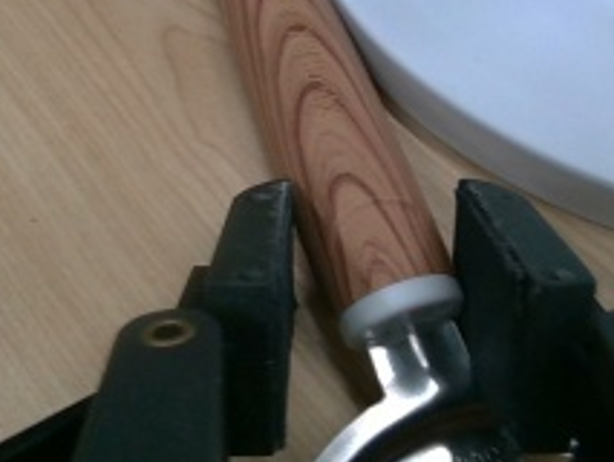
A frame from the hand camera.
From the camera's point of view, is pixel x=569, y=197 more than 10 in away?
no
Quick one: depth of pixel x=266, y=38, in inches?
5.0 in
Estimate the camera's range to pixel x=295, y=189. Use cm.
9.8 cm
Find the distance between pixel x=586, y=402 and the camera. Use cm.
7.0 cm
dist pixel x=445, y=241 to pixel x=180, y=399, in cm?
5.1 cm
